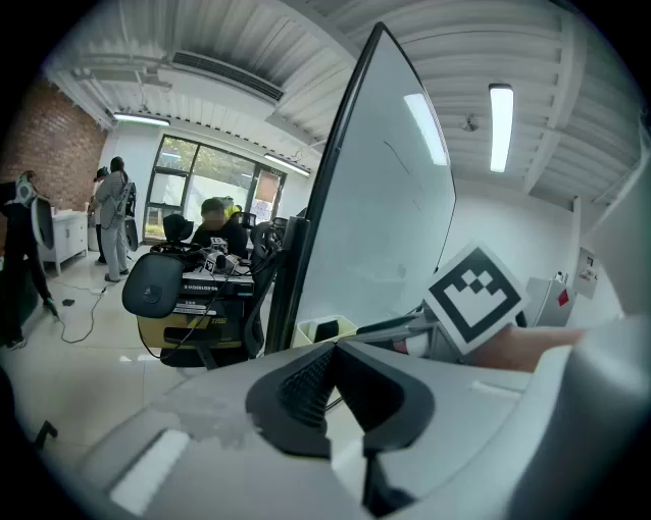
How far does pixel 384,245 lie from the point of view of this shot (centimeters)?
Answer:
The camera is 36.3 centimeters from pixel 384,245.
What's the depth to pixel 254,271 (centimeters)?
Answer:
77.3 centimeters from the camera.
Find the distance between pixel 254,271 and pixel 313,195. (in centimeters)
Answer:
About 69.1 centimeters, straight-line.
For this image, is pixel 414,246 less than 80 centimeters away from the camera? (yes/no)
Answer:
yes
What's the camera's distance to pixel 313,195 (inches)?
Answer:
Around 8.0 inches.
